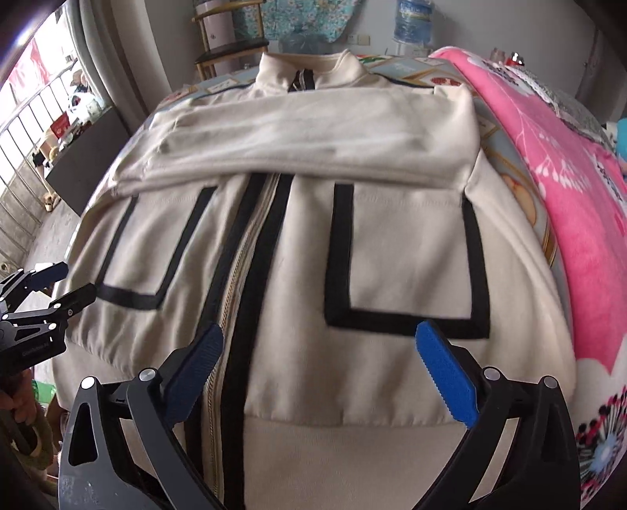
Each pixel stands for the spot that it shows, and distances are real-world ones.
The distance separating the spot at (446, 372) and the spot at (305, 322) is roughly 8.1 cm.
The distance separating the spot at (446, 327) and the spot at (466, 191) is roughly 11.6 cm.
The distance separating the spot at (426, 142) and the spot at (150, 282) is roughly 27.0 cm.
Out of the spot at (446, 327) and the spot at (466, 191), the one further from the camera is the spot at (466, 191).
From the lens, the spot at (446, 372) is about 7.6 cm away.
